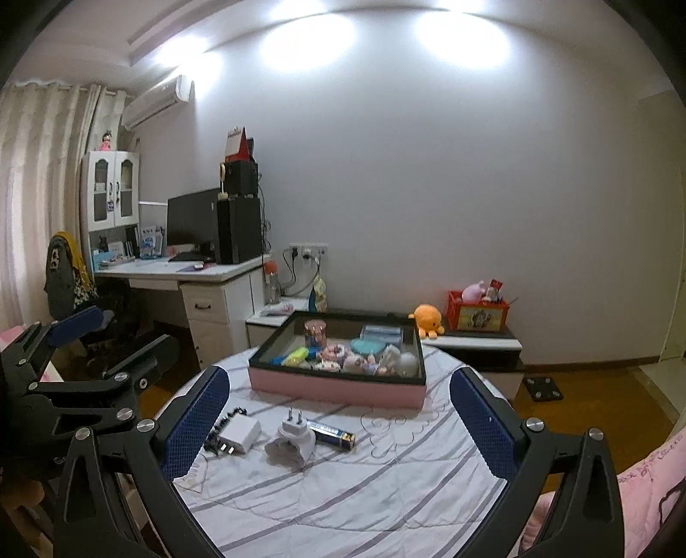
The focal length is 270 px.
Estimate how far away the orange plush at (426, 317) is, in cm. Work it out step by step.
Actual span ~ 18.2 cm
Edges: (419, 305), (437, 338)
Apparent span = sqrt((437 - 419)**2 + (338 - 305)**2) = 38 px
Depth = focal length * actual span / apparent span = 270 * 18.2 / 38 = 129.3 cm
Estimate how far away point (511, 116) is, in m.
1.035
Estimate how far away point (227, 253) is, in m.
1.320
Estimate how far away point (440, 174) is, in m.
1.265
